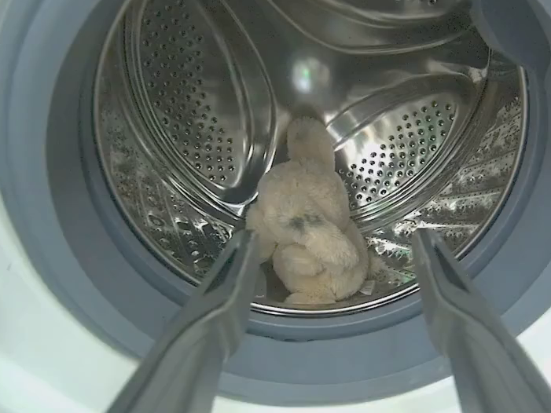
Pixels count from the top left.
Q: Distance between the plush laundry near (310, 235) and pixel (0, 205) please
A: About 9.5 inches, straight-line.
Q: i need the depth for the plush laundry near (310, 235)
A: Roughly 15.1 inches.
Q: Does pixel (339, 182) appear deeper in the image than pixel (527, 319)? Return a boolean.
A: true
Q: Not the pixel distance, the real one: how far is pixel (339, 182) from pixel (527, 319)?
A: Estimated: 10.3 inches.
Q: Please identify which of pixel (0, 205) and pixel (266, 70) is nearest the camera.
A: I'd say pixel (0, 205).
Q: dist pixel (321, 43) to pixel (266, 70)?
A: roughly 3.2 inches
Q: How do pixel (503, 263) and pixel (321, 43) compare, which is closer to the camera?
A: Pixel (503, 263) is closest.
